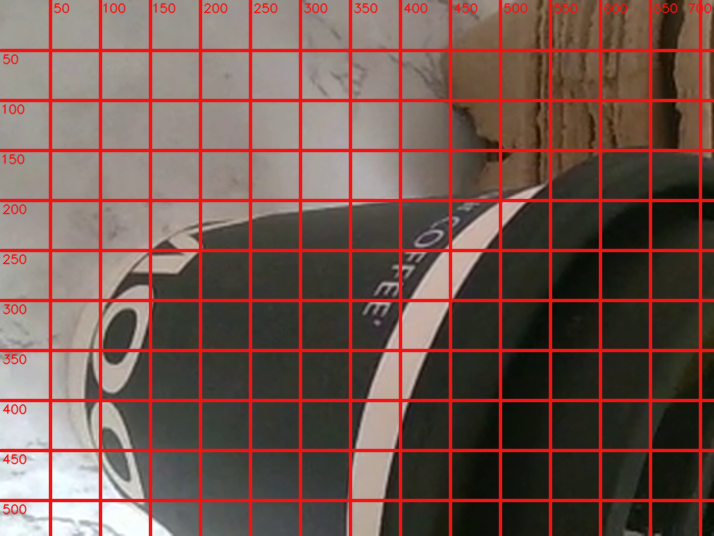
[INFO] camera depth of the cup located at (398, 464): 0.089 meters
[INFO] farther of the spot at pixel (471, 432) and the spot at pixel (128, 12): the spot at pixel (128, 12)
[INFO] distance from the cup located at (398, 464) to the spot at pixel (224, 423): 0.038 meters
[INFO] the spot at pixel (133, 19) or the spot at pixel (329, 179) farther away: the spot at pixel (329, 179)
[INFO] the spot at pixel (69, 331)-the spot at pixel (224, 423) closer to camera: the spot at pixel (224, 423)
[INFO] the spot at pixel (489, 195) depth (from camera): 0.117 meters
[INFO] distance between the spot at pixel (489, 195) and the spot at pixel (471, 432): 0.039 meters
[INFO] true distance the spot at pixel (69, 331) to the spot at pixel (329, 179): 0.073 meters
